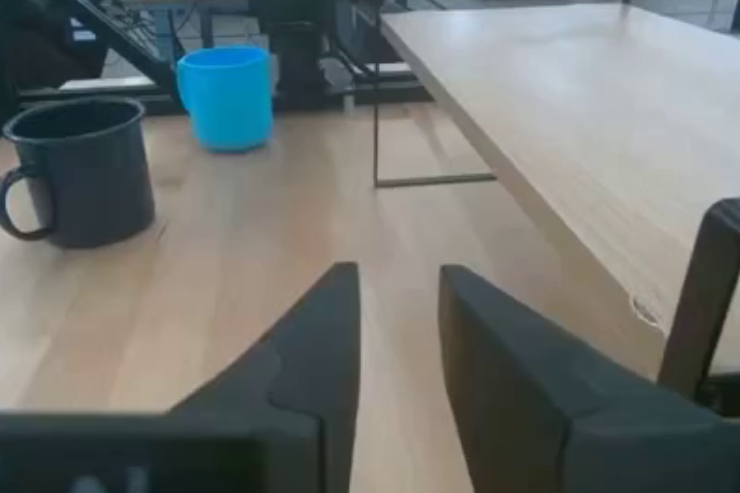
Tell me how much farther the gripper must advance to line up with the black mug. Use a full sentence.
=> For the fingertips to be even with the black mug, the arm must advance 32.7 cm.
Sideways, where's the black mug compared to the fingertips? Use a full sentence.
=> The sideways correction needed to align the end effector with the black mug is 18.0 cm to the left.
